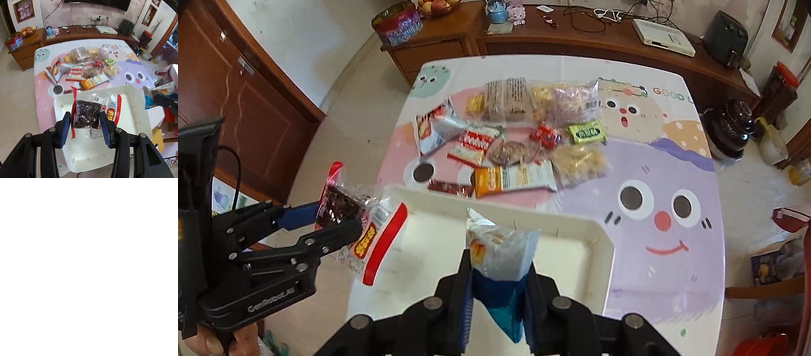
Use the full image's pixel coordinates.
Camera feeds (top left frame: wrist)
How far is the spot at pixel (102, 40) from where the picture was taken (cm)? 52.5 cm
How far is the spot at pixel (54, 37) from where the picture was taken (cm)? 93.8 cm
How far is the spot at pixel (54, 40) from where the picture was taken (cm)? 94.7 cm
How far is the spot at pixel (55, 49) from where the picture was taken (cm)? 43.3 cm
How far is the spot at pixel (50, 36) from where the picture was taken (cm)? 94.9 cm
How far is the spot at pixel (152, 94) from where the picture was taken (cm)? 11.4 cm
